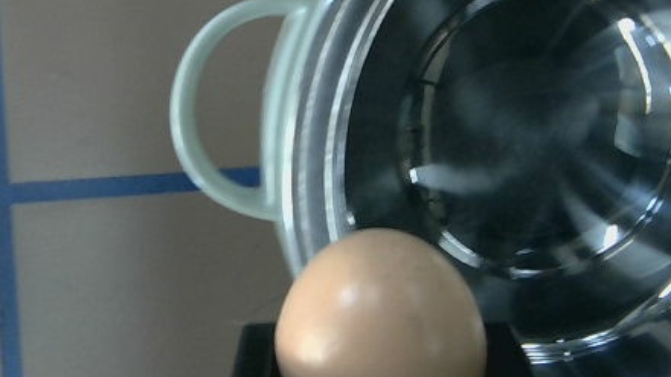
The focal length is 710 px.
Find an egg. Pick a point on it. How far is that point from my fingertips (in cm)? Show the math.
Where the fingertips would meet: at (375, 366), depth ≈ 16.0 cm
Egg: at (380, 324), depth ≈ 13.5 cm
Forward = object depth − fingertip depth = 13.5 − 16.0 = -2.5 cm
Right of the fingertips ≈ -0.1 cm
Down from the fingertips ≈ -1.7 cm
Straight-line distance = √(forward² + right² + down²) = √((-2.5)² + (-0.1)² + (-1.7)²) = 3.0 cm
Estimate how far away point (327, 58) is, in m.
0.22
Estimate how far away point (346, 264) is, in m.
0.14
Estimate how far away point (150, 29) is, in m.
0.34
